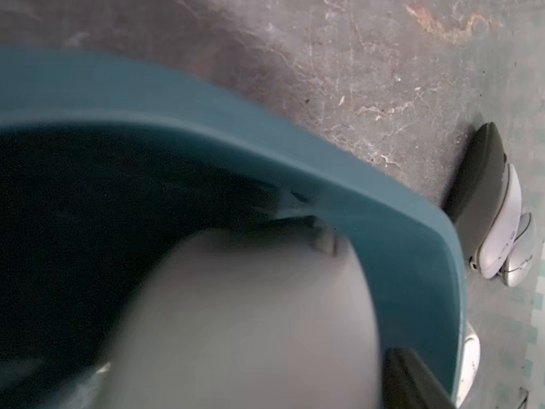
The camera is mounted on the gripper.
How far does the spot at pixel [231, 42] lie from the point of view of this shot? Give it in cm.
11.6

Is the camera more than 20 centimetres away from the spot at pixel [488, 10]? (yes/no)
yes

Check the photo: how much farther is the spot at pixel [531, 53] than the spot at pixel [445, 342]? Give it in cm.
27.1

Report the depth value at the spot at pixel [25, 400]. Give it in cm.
9.2

